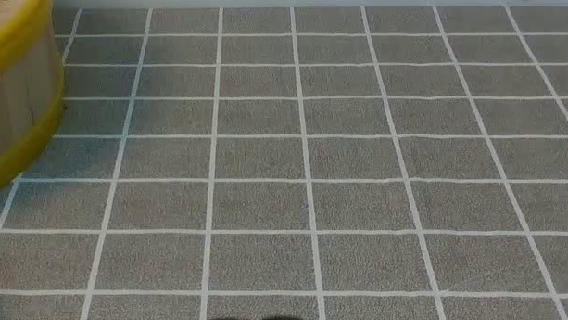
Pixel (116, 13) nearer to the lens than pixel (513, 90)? No.
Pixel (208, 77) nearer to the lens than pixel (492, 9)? Yes.
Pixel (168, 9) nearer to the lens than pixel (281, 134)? No.
